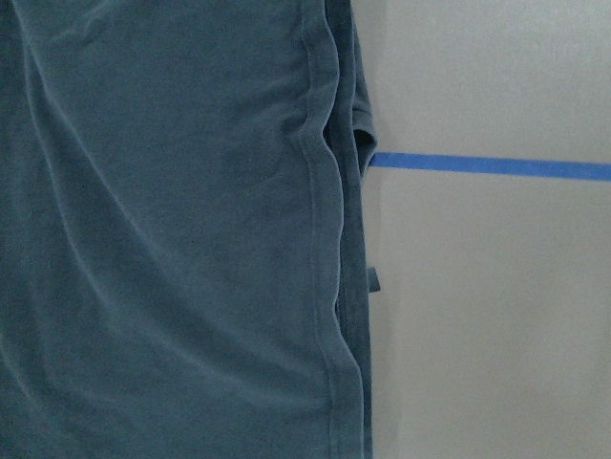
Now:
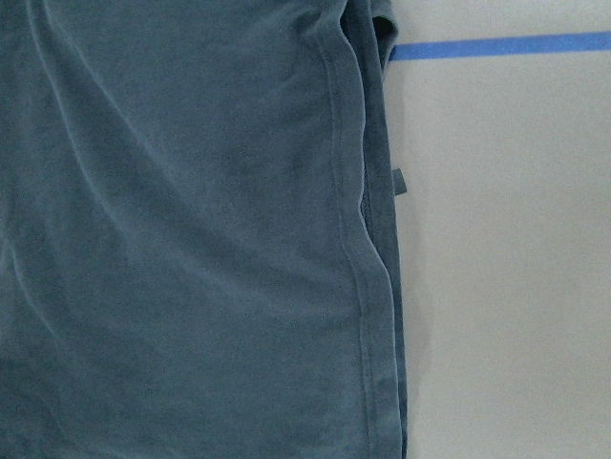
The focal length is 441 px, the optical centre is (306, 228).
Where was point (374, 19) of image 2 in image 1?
[355, 131]
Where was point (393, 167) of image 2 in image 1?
[368, 266]
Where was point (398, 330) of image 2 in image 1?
[366, 425]
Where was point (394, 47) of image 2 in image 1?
[373, 155]
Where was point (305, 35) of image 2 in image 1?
[291, 138]
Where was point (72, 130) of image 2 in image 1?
[61, 201]
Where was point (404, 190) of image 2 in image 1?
[377, 288]
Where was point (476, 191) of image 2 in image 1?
[444, 297]
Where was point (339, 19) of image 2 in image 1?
[322, 130]
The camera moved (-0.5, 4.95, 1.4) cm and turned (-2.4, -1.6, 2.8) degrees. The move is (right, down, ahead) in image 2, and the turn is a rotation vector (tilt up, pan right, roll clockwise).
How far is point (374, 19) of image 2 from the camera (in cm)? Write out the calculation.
In image 1: (355, 131)
Lens distortion: small
Corrected for the turn = (355, 131) rotated by (2.4, 1.6, -2.8) degrees = (363, 108)
Parallax in y = 108 − 19 = 89 px
Pixels from centre = 108 − 228 = -120 px
Depth = (focal length × move down − pixels from centre × move ahead) / parallax = (441 × 4.95 − (-120) × 1.4) / 89 = (2182.95 − (-168)) / 89 = 2350.95 / 89 = 26.4 cm
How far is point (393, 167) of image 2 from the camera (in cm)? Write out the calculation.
In image 1: (368, 266)
Lens distortion: small
Corrected for the turn = (368, 266) rotated by (2.4, 1.6, -2.8) degrees = (382, 244)
Parallax in y = 244 − 167 = 77 px
Pixels from centre = 244 − 228 = 16 px
Depth = (focal length × move down − pixels from centre × move ahead) / parallax = (441 × 4.95 − 16 × 1.4) / 77 = (2182.95 − 22.4) / 77 = 2160.55 / 77 = 28.1 cm
